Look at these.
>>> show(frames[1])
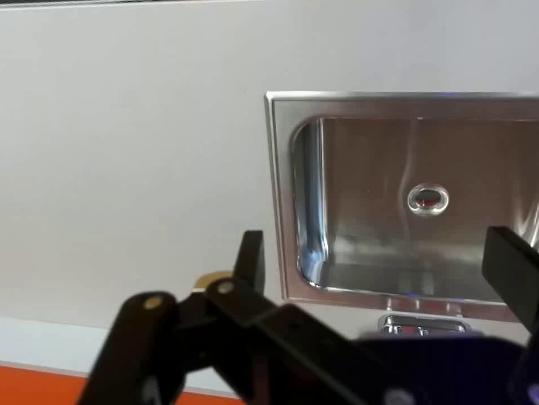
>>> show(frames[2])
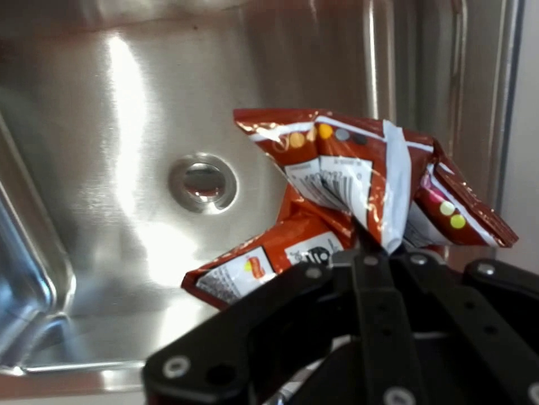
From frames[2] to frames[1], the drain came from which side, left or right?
left
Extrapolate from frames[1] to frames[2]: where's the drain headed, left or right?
left
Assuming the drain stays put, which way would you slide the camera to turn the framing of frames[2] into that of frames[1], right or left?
left
